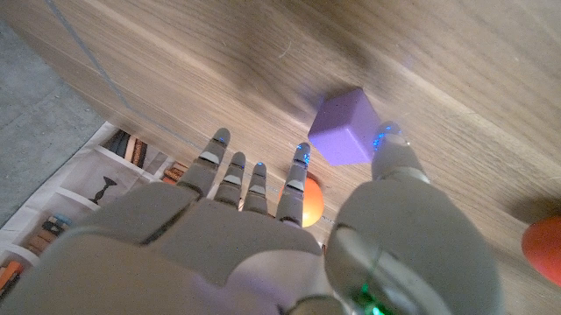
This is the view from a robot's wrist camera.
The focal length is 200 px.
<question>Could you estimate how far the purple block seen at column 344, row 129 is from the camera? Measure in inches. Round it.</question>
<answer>6 in</answer>
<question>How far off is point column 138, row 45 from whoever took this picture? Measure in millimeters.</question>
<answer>243 mm</answer>
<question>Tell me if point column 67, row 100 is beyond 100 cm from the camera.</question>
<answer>no</answer>
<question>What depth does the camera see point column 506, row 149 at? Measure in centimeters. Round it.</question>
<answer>15 cm</answer>
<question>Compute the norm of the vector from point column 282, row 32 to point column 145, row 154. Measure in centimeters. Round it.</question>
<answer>71 cm</answer>
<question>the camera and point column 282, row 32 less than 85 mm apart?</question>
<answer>no</answer>
